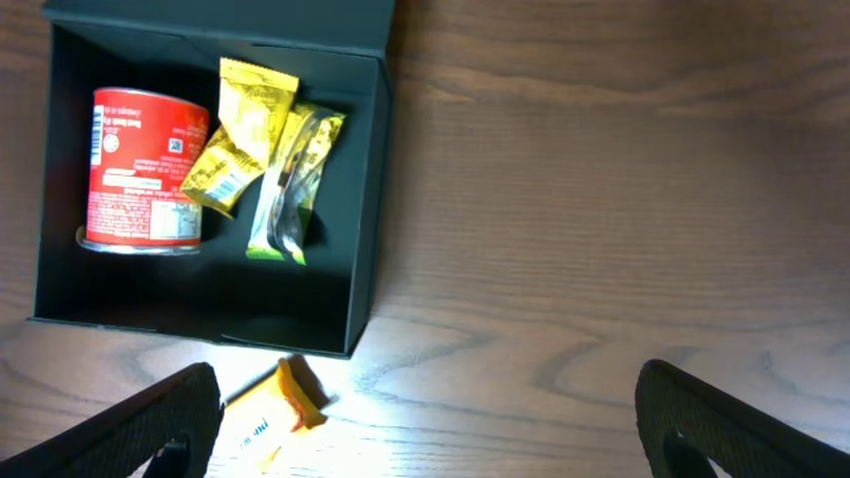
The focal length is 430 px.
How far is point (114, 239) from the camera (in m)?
0.26
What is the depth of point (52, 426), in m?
0.34
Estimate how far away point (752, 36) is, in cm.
32.1
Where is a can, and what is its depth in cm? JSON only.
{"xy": [149, 125], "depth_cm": 26.3}
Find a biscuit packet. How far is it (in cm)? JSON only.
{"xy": [258, 90], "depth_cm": 28.4}
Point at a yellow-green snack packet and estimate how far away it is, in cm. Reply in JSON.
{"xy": [314, 124], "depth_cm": 29.6}
